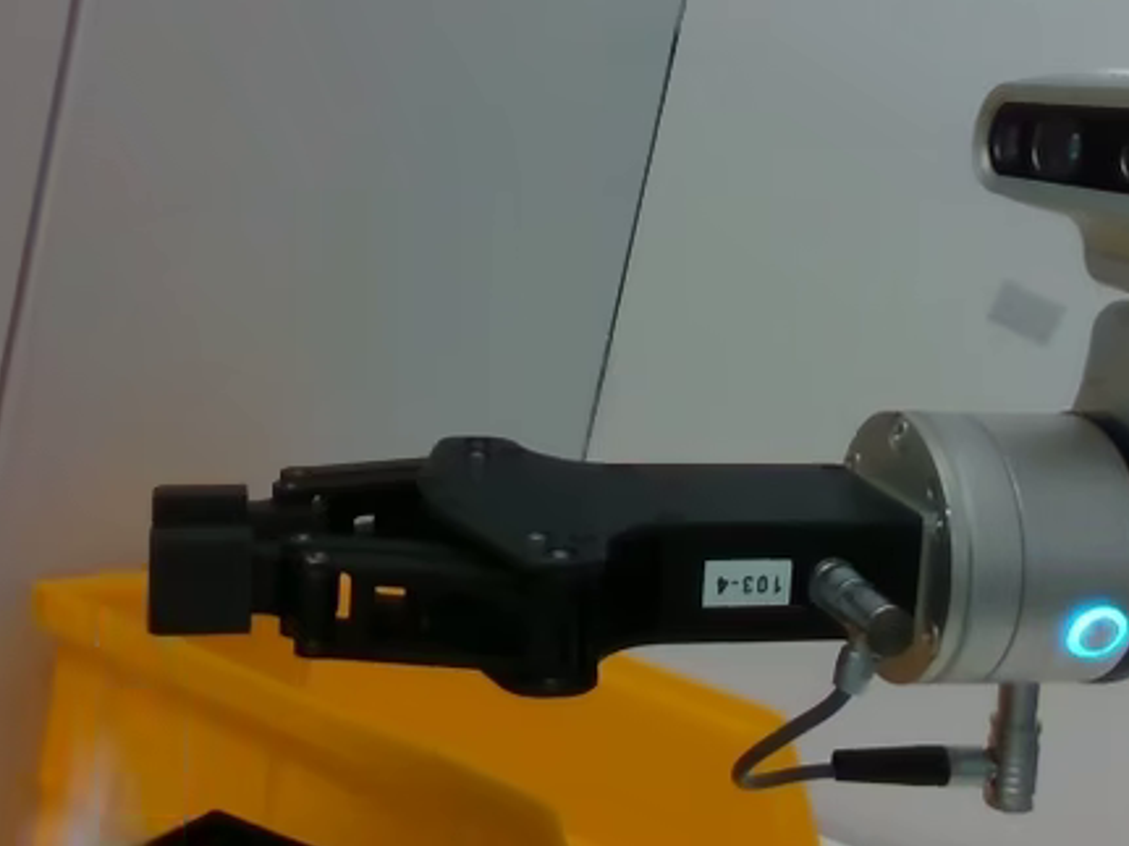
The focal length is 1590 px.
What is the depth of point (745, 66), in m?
0.794
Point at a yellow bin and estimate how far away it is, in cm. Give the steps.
Pixel: (588, 815)
Edge pixels: (47, 723), (811, 818)
Size in the image = sqrt((811 - 47)^2 + (818 - 723)^2) = 770 px
Real size: about 22.8 cm
Depth = focal length * real size / size in the image = 1590 * 22.8 / 770 = 47.1 cm
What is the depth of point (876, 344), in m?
0.769
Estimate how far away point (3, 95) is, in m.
0.427
